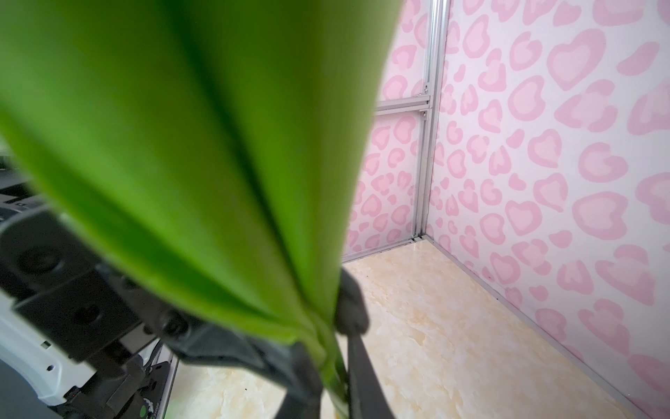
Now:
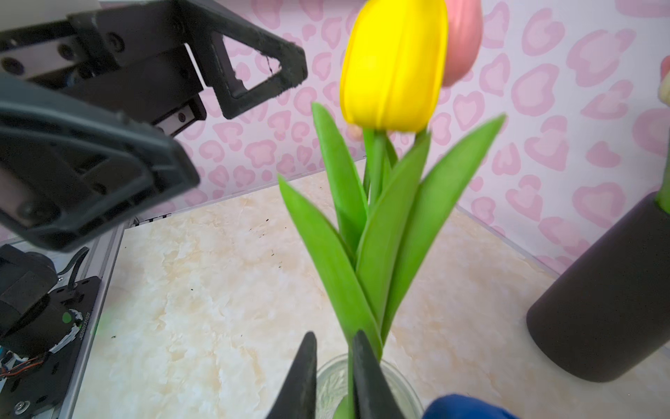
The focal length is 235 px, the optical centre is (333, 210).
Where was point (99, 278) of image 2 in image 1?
[169, 363]
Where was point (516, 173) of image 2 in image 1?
[589, 293]
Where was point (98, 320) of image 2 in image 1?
[165, 412]
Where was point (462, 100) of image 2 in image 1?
[515, 207]
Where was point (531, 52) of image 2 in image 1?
[591, 178]
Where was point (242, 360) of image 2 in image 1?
out of view
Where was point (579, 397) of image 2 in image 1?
out of view
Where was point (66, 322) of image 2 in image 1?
[142, 416]
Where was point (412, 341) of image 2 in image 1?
out of view
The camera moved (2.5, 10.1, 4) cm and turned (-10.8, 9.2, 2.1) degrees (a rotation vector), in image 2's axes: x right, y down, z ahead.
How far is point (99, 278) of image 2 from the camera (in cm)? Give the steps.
Match in image 1: (169, 363)
Lens distortion: small, but non-square pixels can throw off triangulation
Estimated depth ≈ 43.1 cm
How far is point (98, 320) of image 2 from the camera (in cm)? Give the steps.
Match in image 1: (165, 412)
Lens distortion: small, but non-square pixels can throw off triangulation
Estimated depth ≈ 37.2 cm
